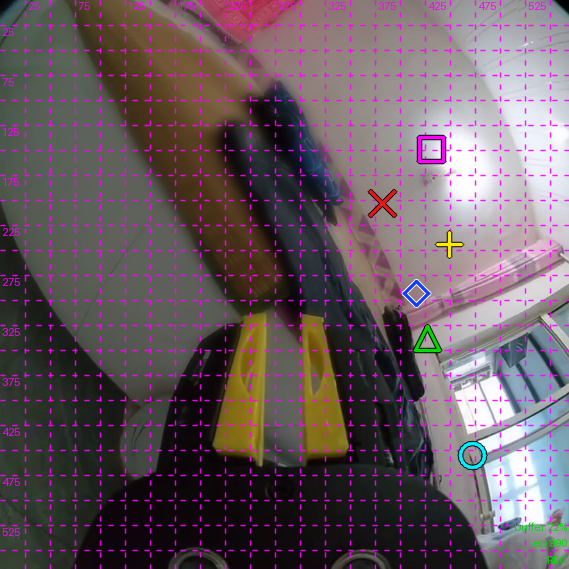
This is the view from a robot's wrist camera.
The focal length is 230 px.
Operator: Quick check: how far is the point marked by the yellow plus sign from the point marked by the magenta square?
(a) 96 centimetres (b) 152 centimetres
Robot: a
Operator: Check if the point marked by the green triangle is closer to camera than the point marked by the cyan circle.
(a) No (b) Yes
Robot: a
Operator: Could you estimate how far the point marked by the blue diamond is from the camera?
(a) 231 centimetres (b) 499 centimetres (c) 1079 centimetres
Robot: a
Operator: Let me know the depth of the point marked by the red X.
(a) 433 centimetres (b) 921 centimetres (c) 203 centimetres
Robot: c
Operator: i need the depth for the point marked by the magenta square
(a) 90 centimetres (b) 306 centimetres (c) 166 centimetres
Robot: c
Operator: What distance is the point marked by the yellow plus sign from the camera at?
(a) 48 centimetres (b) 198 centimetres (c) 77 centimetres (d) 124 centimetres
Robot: b
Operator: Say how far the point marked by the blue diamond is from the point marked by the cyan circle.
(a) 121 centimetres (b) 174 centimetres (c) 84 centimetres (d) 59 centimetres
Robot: b
